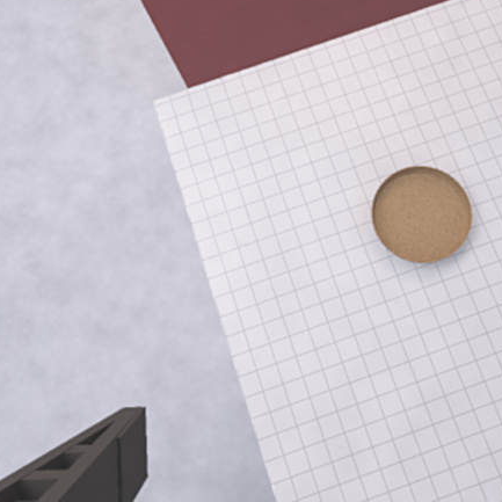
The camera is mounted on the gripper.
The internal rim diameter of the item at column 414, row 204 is 90 mm.
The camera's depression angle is 77 degrees.
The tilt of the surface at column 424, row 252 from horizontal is 0 degrees.
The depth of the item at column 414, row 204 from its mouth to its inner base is 12 mm.
